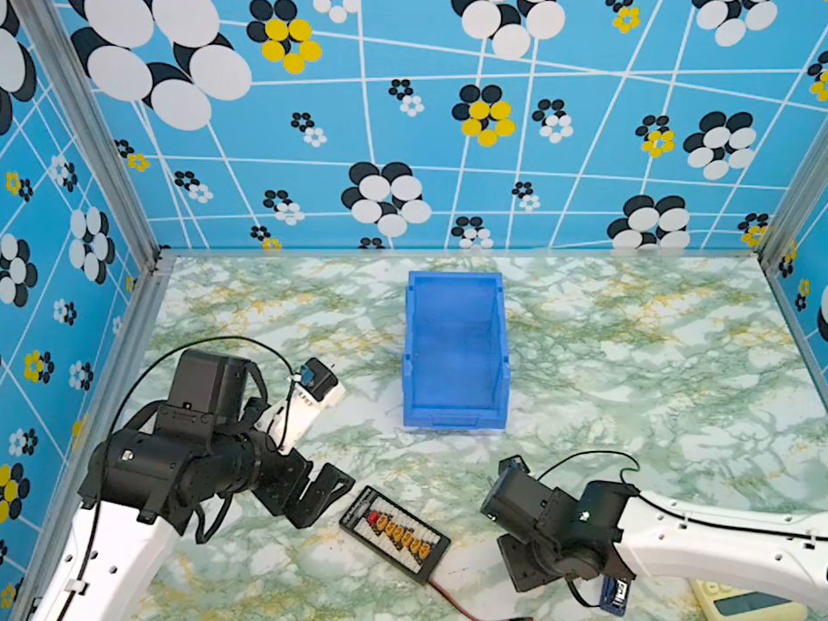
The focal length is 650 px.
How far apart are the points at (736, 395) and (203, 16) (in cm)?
98.6
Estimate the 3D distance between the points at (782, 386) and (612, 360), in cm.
26.7
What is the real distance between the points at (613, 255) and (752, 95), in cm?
35.6
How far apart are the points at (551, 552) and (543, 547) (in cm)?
2.2
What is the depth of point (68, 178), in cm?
101.4
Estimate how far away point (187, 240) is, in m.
1.248
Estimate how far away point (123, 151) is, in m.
1.093
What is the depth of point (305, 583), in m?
0.851
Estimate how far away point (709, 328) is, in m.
1.116
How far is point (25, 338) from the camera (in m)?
0.900
